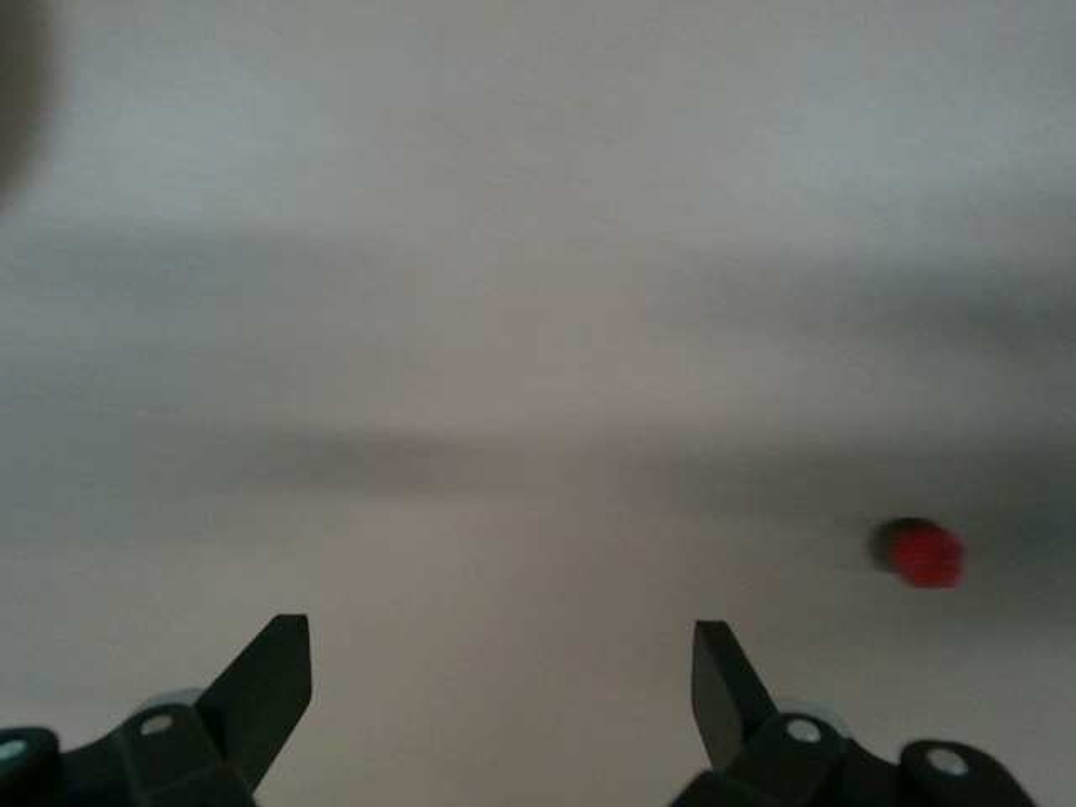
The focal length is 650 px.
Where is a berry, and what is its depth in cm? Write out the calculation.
Location: (923, 552)
Opposite edges: (926, 522), (926, 587)
Apparent size = 587 - 522 = 65 px
Physical size ≈ 3.1 cm
Distance = focal length * physical size / apparent size = 650 * 3.1 / 65 = 31.0 cm
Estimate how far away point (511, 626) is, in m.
0.338
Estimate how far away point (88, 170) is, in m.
0.278
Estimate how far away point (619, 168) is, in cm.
27.6
